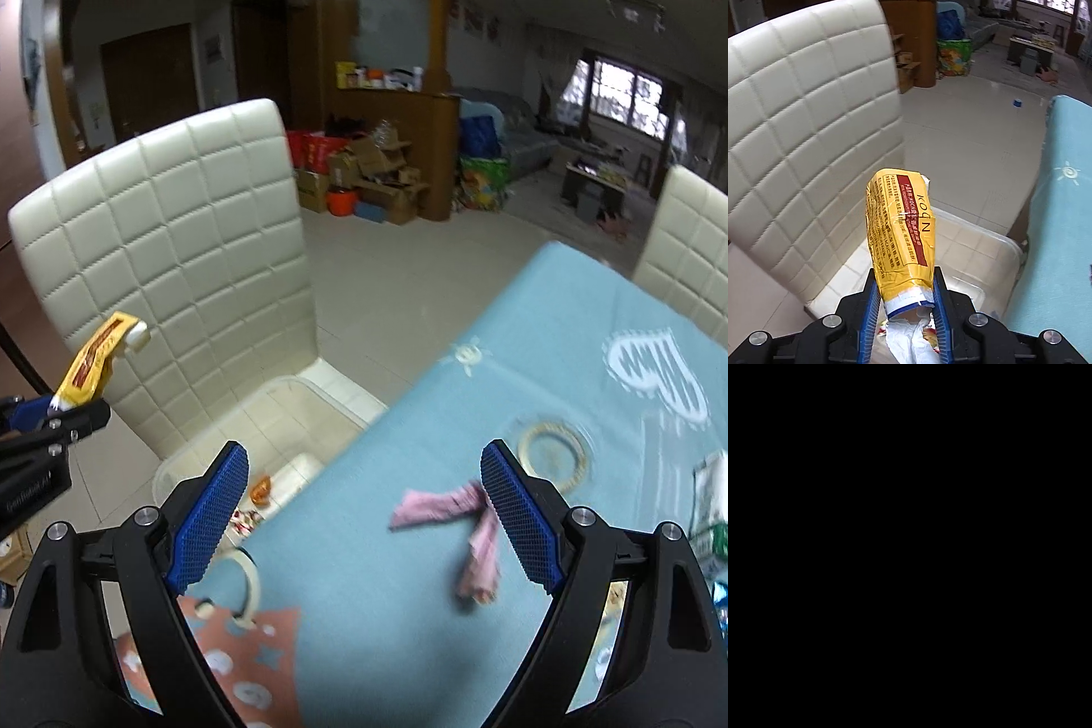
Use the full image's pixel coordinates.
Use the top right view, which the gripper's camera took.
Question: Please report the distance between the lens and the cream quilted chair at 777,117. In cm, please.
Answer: 27.4

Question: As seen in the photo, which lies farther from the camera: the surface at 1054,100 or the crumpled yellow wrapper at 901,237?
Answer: surface at 1054,100

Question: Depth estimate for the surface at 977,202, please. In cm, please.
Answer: 122.5

